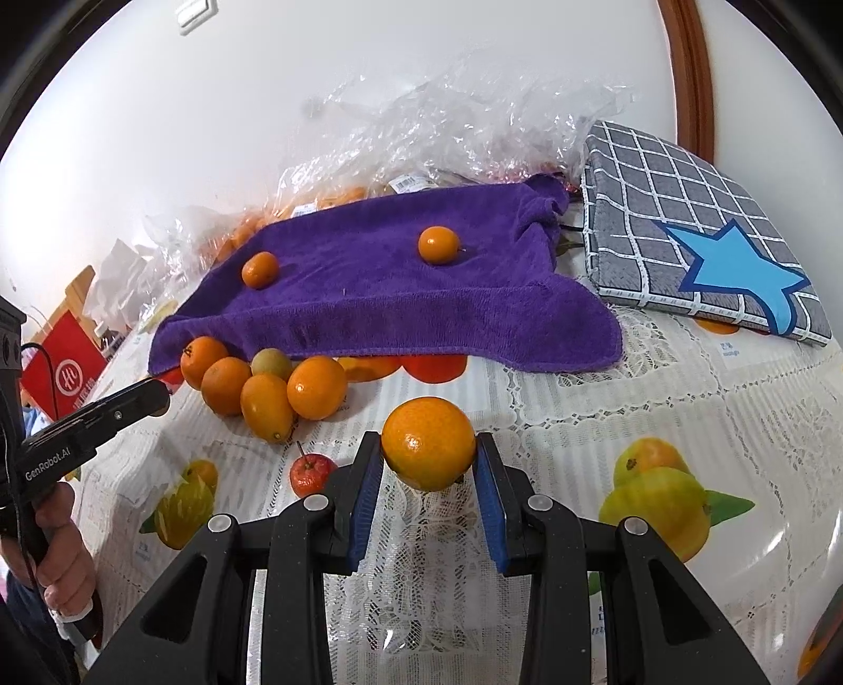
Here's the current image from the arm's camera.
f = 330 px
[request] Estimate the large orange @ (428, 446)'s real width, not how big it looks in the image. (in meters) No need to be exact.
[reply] 0.03
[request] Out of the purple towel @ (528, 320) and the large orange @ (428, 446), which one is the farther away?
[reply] purple towel
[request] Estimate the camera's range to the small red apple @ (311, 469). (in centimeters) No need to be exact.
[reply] 13
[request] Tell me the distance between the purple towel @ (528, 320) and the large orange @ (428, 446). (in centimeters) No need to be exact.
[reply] 9
